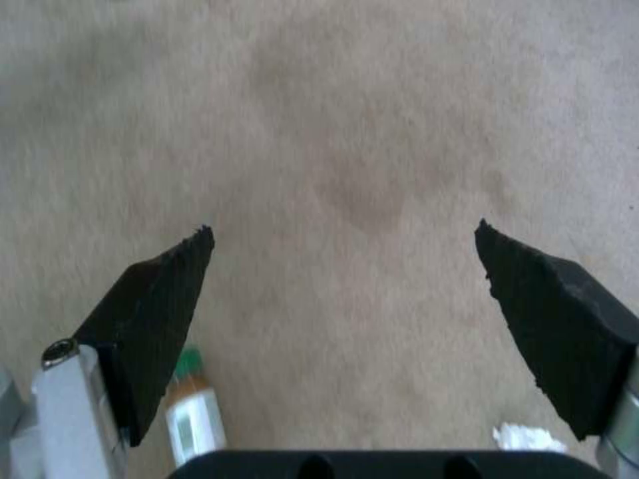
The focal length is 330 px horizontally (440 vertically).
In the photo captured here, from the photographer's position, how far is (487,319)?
18.72 inches

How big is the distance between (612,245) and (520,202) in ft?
0.58

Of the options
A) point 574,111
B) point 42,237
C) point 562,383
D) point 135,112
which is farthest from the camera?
point 574,111

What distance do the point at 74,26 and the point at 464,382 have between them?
27.08 inches

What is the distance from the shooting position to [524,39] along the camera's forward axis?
66.8 cm

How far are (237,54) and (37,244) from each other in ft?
1.11

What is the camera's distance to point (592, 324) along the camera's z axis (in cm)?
7.4

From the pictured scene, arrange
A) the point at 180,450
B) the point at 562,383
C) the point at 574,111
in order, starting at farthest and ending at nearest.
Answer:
the point at 574,111
the point at 180,450
the point at 562,383

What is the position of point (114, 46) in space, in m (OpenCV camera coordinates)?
(-0.312, -0.218, 0.487)

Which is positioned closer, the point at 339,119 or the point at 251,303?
the point at 251,303

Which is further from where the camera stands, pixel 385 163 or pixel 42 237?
pixel 385 163

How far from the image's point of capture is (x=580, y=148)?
2.002 ft

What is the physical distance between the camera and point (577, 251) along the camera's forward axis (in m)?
0.54

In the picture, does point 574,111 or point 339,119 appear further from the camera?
point 574,111

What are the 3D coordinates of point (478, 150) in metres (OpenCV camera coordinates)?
(0.274, -0.115, 0.561)

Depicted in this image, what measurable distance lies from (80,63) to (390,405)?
56.6 centimetres

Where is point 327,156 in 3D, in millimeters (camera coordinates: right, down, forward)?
(12, -97, 502)

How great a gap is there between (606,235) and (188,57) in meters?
0.74

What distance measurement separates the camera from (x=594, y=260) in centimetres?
54.0

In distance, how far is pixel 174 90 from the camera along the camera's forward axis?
48.5 cm

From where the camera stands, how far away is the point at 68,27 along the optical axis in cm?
48.1

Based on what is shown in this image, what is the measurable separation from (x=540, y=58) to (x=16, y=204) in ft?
2.96

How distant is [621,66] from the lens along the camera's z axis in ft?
2.30
